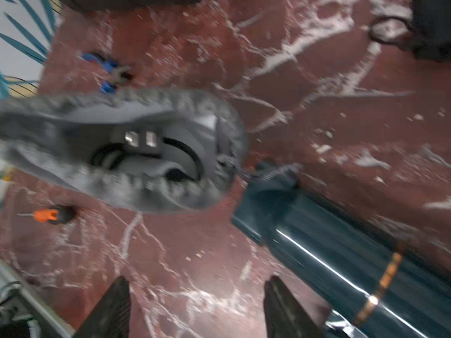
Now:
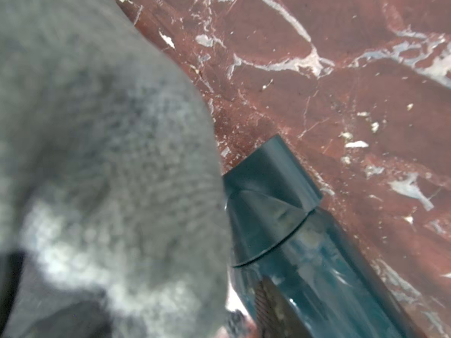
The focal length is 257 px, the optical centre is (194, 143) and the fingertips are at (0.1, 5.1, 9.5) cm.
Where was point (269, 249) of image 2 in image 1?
[277, 216]
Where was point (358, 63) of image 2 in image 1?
[303, 106]
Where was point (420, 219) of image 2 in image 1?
[386, 176]
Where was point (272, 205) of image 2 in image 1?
[274, 195]
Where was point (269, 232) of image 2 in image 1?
[274, 208]
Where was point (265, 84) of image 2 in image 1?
[258, 138]
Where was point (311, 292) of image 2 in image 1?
[291, 225]
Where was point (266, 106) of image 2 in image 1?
[264, 150]
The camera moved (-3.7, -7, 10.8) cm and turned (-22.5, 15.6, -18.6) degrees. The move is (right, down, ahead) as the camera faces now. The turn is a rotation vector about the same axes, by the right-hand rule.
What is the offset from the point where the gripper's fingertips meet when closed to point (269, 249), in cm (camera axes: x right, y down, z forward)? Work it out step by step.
Same point in image 1: (277, 216)
Lens distortion: small
With the camera's turn undone = (277, 216) rotated by (22.5, -15.6, 18.6) degrees = (193, 123)
Parallax in y = 123 − 249 = -126 px
Pixels from centre = 123 − 143 = -20 px
Depth = (focal length × move down − pixels from centre × move ahead) / parallax = (257 × (-7) − (-20) × 10.8) / (-126) = (-1799 − (-216)) / (-126) = -1583 / (-126) = 12.6 cm
Right of the camera ≈ 3.6 cm
Down from the camera ≈ 4.8 cm
Offset = (right, down, depth) − fingertips = (3.6, 4.8, 12.6) − (0.1, 5.1, 9.5) = (3.5, -0.3, 3.1) cm
Between the fingers? no
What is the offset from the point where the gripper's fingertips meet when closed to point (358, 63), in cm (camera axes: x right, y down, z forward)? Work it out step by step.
Same point in image 1: (303, 106)
Lens distortion: small
With the camera's turn undone = (303, 106) rotated by (22.5, -15.6, 18.6) degrees = (258, 29)
Parallax in x = 258 − 358 = -100 px
Pixels from centre = 258 − 194 = 64 px
Depth = (focal length × move right − pixels from centre × move ahead) / parallax = (257 × (-3.7) − 64 × 10.8) / (-100) = (-950.9 − 691.2) / (-100) = -1642.1 / (-100) = 16.4 cm
Right of the camera ≈ 10.4 cm
Down from the camera ≈ -4.8 cm
Offset = (right, down, depth) − fingertips = (10.4, -4.8, 16.4) − (0.1, 5.1, 9.5) = (10.3, -9.9, 6.9) cm
Between the fingers? no
